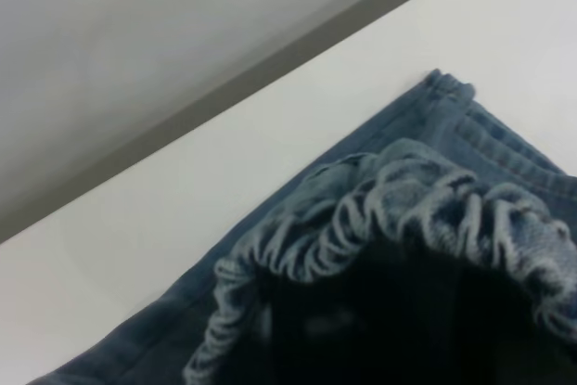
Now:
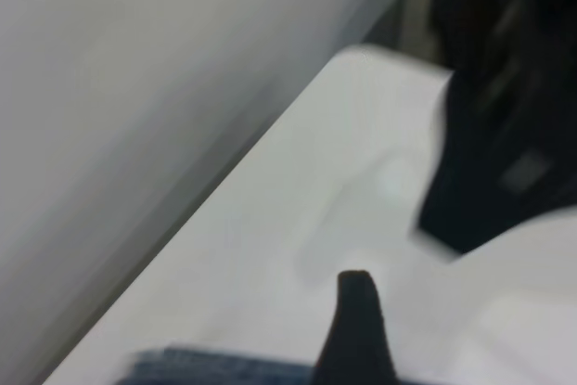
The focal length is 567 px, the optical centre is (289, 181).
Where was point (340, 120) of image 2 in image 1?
out of view
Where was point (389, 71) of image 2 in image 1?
out of view
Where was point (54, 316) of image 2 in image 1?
[251, 73]
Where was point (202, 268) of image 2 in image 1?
[443, 71]
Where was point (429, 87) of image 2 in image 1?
out of view
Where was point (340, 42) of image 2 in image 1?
out of view
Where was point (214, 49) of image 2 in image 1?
out of view
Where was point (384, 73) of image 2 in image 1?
out of view
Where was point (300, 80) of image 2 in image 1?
out of view
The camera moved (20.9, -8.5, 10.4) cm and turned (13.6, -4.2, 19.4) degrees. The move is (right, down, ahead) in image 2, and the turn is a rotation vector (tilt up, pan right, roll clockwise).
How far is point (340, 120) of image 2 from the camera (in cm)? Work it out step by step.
In image 1: out of view, so can't triangulate
Depth by eye ≈ 49.2 cm
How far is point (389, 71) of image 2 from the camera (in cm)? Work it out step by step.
In image 1: out of view, so can't triangulate
Depth by eye ≈ 53.2 cm
